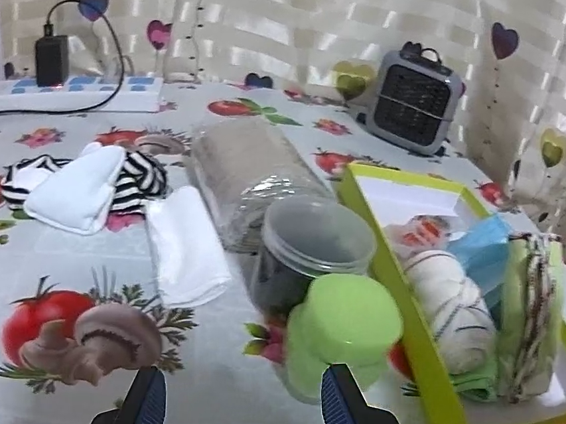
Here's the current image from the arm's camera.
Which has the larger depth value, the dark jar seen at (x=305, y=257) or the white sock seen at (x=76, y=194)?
The white sock.
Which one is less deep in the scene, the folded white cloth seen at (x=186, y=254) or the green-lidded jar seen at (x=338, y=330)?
The green-lidded jar.
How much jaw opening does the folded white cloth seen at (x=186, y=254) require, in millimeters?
46 millimeters.
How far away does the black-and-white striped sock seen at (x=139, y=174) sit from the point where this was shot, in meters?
0.320 meters.
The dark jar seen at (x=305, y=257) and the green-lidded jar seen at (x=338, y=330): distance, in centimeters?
5.1 centimeters.
